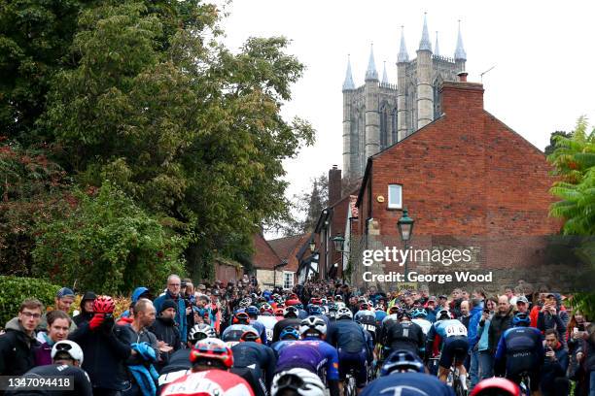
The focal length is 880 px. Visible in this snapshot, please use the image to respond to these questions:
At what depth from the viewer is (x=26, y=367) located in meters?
9.04

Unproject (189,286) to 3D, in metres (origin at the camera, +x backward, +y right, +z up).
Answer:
(-17.94, -2.20, -1.81)

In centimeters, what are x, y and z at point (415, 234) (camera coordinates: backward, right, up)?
(-3962, 531, -164)

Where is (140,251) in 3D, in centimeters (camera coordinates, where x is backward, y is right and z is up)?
(-2333, -415, -143)

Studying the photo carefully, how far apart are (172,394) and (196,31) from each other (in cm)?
2897

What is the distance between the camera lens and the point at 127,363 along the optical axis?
9875mm

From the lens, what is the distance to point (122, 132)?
1153 inches

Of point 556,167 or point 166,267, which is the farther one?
point 166,267

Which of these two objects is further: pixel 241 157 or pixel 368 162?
pixel 368 162

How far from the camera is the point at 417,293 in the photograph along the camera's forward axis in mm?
25016

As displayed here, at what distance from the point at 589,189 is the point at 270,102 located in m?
19.5

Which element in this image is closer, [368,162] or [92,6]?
[92,6]

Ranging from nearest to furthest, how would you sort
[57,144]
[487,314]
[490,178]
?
[487,314] → [57,144] → [490,178]

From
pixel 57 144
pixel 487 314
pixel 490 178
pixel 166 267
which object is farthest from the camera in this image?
pixel 490 178

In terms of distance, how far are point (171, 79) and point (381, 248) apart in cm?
1231

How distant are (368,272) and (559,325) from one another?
21.5 meters

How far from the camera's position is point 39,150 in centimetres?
2941

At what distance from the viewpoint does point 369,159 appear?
1602 inches

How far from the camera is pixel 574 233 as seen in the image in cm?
1688

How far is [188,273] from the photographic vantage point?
117ft

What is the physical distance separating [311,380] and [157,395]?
408cm

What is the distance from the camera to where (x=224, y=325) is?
24703mm

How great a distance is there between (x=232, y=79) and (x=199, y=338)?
23631mm
